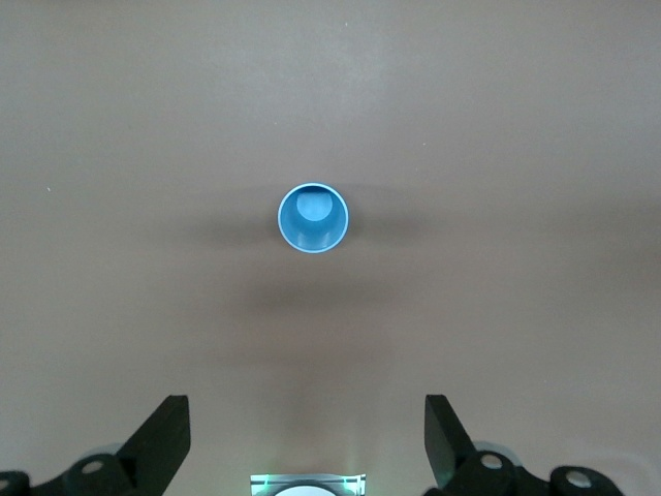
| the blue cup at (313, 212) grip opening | 8.6 centimetres |
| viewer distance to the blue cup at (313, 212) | 54.4 centimetres |
